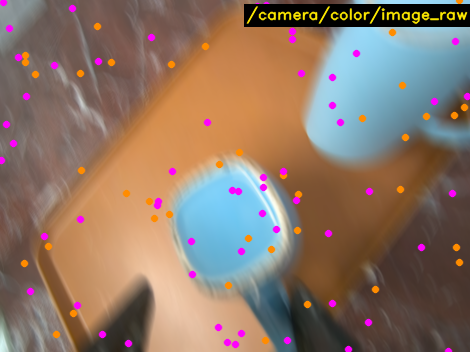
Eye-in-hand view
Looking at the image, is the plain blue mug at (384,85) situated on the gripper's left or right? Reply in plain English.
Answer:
Right.
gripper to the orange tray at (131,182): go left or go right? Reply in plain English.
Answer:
Should be left.
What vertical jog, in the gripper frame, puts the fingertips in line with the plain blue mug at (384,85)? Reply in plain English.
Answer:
Should be 8.1 cm up.
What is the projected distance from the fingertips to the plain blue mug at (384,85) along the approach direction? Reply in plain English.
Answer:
That'd be 4.9 cm.
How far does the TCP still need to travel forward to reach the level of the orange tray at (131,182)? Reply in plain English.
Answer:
Approximately 14.4 cm.
